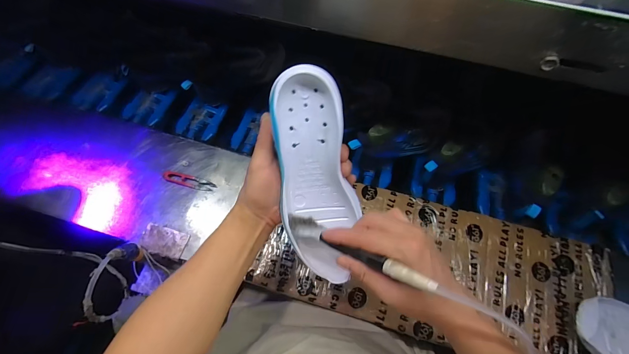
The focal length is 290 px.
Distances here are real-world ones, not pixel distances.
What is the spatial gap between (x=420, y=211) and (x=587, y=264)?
0.985ft

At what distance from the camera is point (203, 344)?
1.052 feet

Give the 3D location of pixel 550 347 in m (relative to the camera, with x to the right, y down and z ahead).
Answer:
(0.382, 0.275, 0.472)

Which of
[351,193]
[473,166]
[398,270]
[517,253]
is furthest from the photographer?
[473,166]

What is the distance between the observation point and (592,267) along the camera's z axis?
1.705 feet

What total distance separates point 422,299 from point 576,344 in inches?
16.04

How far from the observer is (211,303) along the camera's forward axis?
0.33 meters

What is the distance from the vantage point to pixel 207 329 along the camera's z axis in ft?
1.06

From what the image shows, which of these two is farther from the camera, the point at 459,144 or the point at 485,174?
the point at 485,174

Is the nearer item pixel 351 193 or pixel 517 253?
pixel 351 193

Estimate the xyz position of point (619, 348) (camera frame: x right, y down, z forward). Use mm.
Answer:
(473, 266, 454)

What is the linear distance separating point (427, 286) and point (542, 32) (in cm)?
27.9

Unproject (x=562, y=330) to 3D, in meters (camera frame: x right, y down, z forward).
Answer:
(0.406, 0.252, 0.480)

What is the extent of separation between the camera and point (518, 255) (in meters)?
0.53

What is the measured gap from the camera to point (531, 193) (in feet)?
1.80

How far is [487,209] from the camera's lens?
1.995 ft

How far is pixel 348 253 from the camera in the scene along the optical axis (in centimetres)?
29.8

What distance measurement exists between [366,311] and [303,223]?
9.55 inches

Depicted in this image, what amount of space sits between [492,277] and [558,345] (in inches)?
5.24

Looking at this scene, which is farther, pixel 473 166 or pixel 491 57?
pixel 473 166

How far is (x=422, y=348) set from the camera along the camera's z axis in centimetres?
51.5

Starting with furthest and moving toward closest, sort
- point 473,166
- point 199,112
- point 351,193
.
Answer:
1. point 199,112
2. point 473,166
3. point 351,193

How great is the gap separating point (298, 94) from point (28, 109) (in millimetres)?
799
